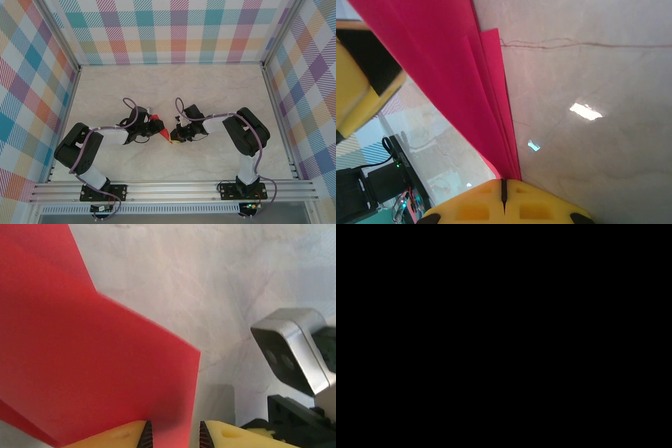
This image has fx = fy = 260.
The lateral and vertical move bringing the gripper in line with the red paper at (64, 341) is 4.0cm to the left and 2.9cm up.
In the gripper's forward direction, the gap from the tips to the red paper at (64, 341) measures 1.6cm.
